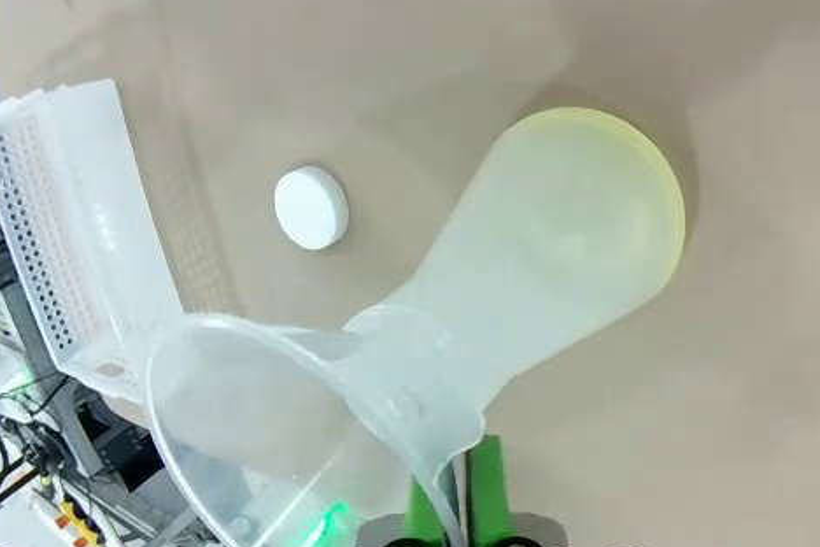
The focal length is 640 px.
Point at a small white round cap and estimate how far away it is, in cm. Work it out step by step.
Location: (311, 200)
Endpoints: (298, 169), (324, 245)
Size in pixels = √((324 - 298)² + (245 - 169)²) = 80 px
True size ≈ 5.1 cm
Depth = focal length × true size / size in pixels = 640 × 5.1 / 80 = 40.8 cm
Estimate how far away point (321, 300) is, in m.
0.442
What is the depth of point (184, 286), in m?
0.534
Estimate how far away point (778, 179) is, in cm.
25.0
